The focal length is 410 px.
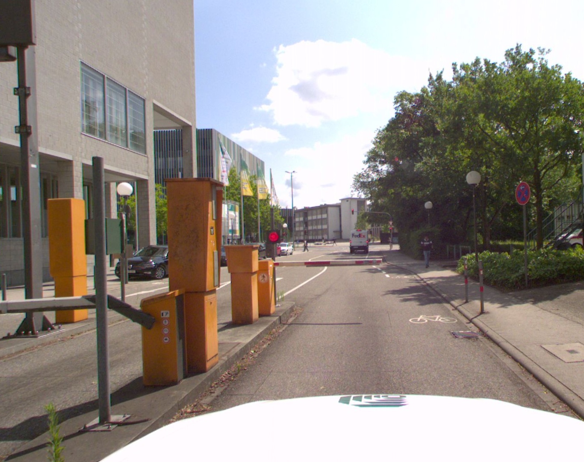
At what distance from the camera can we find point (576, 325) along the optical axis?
19.0ft

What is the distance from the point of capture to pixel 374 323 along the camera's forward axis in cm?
738

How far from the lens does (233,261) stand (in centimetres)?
736

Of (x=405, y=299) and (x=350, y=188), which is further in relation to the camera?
(x=350, y=188)

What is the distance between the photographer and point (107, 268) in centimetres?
363

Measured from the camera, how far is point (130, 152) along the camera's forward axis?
22012mm

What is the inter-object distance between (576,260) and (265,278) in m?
8.10

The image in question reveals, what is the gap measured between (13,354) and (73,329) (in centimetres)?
122

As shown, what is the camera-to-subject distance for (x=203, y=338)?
4749mm

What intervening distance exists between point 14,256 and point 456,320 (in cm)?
1797

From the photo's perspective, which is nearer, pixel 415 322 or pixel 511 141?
pixel 415 322

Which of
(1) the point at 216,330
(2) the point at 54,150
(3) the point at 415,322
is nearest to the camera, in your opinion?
(1) the point at 216,330

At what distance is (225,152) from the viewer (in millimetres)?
34072

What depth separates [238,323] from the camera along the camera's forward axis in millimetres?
7375

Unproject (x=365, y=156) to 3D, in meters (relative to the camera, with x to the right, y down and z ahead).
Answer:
(9.92, -9.54, 53.02)

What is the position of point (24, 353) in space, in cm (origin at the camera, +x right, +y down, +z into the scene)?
(-368, 172, 668)

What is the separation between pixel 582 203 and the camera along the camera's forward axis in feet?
53.1

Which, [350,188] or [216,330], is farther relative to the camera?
[350,188]

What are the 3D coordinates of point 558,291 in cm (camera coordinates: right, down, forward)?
(629, 141, 875)

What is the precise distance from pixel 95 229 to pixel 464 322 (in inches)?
238

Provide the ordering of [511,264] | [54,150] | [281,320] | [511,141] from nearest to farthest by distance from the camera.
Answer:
[281,320]
[511,264]
[511,141]
[54,150]

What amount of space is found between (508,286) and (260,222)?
5106cm

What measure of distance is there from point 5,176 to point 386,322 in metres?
17.2
